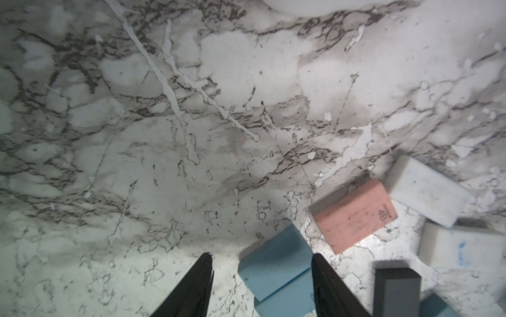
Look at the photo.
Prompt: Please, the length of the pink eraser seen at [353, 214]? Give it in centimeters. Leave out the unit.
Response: 4.2

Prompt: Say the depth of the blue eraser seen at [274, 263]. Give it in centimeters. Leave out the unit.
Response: 10.7

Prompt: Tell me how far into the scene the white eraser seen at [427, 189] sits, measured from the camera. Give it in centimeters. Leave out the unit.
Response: 10.1

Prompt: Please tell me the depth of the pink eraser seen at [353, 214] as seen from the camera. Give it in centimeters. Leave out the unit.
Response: 10.3

